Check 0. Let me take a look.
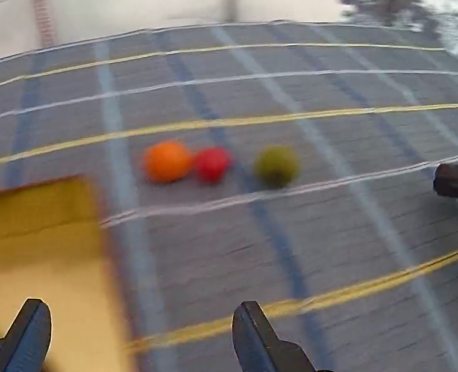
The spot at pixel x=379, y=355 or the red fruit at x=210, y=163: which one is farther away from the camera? The red fruit at x=210, y=163.
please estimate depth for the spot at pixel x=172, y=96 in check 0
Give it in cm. About 44 cm.
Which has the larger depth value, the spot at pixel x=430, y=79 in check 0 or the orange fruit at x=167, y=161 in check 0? The spot at pixel x=430, y=79 in check 0.
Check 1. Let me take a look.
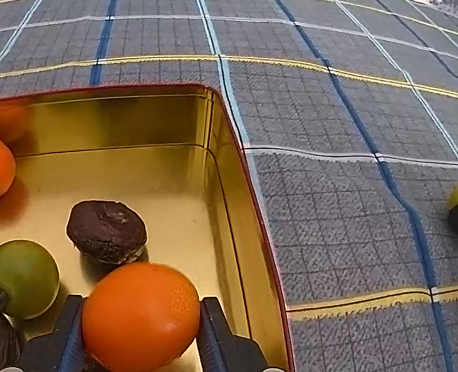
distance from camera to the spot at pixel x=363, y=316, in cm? About 18 cm.
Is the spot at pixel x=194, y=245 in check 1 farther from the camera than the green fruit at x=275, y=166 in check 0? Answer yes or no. No.
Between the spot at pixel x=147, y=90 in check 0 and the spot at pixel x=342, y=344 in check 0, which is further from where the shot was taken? The spot at pixel x=147, y=90 in check 0.
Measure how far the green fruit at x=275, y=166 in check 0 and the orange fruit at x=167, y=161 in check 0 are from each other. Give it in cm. About 9 cm.
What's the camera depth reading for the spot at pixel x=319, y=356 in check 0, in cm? About 22 cm.
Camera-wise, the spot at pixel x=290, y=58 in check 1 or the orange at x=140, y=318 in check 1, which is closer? The orange at x=140, y=318 in check 1.
